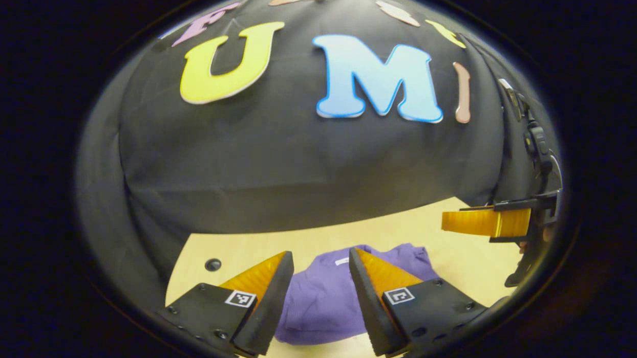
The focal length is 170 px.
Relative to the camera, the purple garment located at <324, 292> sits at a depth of 27.1 cm.
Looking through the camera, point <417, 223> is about 49.6 cm away.
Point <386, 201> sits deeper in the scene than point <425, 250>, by 19.8 cm.
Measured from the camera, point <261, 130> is 40.0 cm away.
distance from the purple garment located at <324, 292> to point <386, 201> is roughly 39.5 cm
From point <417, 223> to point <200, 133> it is 79.5 cm.
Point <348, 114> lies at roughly 40.1 cm from the camera.
